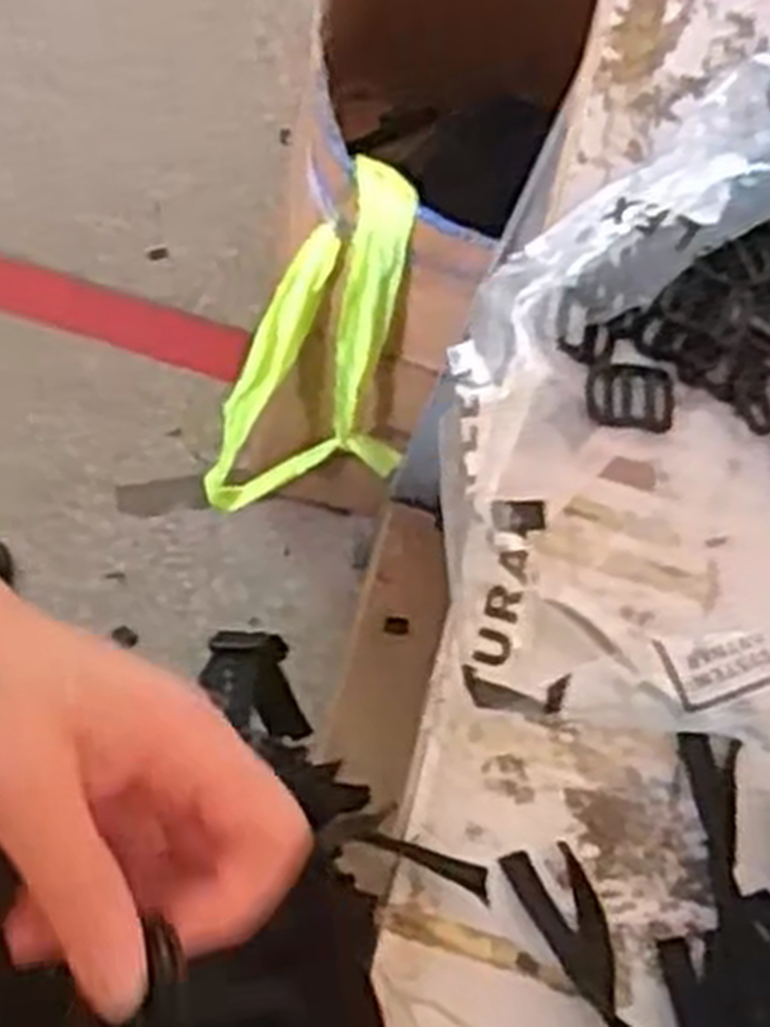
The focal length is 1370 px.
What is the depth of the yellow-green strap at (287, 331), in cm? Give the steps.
Endpoints: (361, 157), (264, 498)
True size ≈ 26.8 cm
Size in pixels = √((361 - 264)² + (498 - 157)²) = 355 px
Distance from the camera = focal length · true size / size in pixels = 1370 · 26.8 / 355 = 103.4 cm
